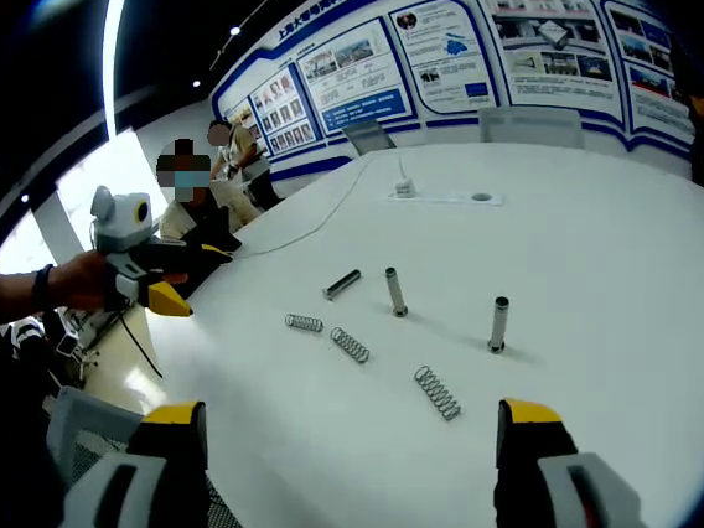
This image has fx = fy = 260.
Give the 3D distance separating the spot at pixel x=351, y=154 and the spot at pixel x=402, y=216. 253.0 centimeters
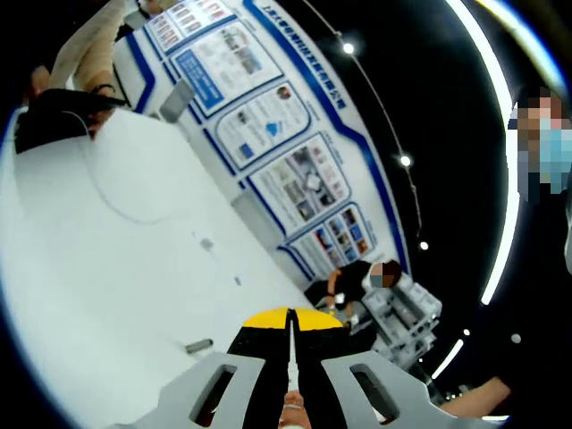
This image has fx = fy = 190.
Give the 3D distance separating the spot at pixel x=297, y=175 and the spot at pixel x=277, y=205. 43.4 centimeters
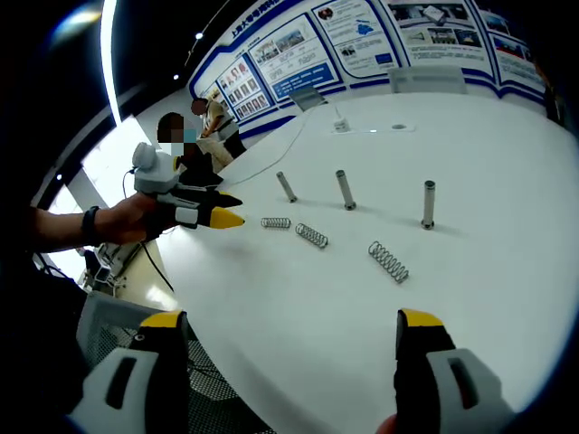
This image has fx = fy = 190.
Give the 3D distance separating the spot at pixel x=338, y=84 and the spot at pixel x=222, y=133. 160.4 centimeters
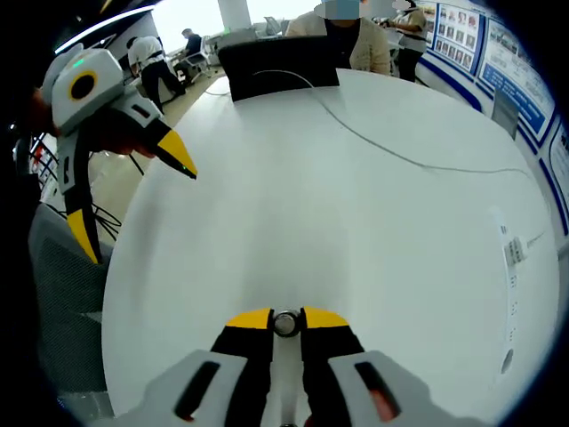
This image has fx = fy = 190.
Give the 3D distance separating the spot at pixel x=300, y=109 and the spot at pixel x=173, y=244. 27.3 centimeters
